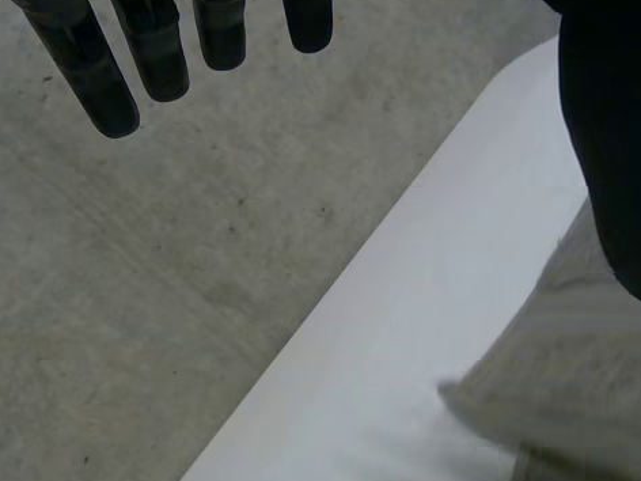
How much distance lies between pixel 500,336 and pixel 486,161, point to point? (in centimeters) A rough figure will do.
about 33 centimeters
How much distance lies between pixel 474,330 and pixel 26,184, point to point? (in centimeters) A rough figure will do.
about 50 centimeters
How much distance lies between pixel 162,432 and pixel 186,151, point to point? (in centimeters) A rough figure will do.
about 34 centimeters
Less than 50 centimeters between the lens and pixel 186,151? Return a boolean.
false
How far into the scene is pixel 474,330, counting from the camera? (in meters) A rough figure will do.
about 0.39 meters
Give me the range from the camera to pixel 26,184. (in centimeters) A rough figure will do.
about 60 centimeters
